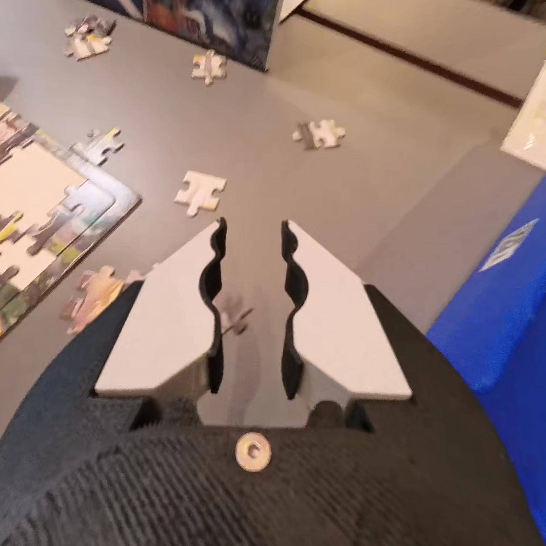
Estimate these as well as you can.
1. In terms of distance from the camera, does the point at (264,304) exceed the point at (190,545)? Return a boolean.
true
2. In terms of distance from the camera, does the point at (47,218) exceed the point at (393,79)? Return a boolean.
false
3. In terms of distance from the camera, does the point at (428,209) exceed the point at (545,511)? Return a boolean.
true
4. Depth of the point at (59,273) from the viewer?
Looks like 202 millimeters.
